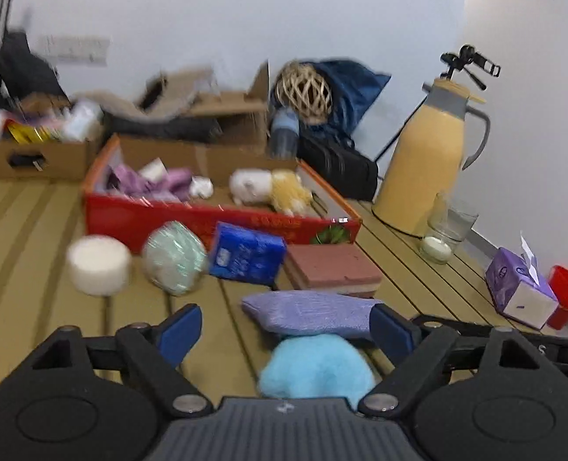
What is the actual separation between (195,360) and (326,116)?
906 mm

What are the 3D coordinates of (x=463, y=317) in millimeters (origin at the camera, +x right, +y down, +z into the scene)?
(246, 121, 389)

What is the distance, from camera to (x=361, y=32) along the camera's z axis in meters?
1.047

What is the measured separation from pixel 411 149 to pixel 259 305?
0.443 m

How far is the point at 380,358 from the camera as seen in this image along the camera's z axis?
11.40 inches

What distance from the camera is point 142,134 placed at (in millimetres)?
529

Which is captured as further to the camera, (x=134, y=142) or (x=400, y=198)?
(x=400, y=198)

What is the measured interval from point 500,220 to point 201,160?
198.7 centimetres

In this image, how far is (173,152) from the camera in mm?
494

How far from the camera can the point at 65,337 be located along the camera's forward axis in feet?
0.260

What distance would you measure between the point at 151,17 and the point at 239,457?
109.9 cm

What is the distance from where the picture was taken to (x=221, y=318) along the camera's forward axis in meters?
0.287

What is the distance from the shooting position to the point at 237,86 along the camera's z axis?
1002 mm

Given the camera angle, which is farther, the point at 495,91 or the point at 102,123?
the point at 495,91

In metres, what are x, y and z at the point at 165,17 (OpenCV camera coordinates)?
(-0.369, -0.661, 0.808)

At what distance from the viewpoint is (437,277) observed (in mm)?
473

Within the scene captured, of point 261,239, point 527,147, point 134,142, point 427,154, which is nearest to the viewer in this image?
point 261,239

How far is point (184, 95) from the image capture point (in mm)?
650

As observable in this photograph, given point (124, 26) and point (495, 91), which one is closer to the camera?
point (124, 26)

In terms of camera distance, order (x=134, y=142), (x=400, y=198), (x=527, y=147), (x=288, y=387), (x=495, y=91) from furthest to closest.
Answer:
1. (x=495, y=91)
2. (x=527, y=147)
3. (x=400, y=198)
4. (x=134, y=142)
5. (x=288, y=387)

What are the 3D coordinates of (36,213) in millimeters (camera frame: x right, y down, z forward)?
(-321, -22, 332)

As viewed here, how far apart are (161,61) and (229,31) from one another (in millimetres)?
239

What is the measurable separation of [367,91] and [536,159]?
1.329m
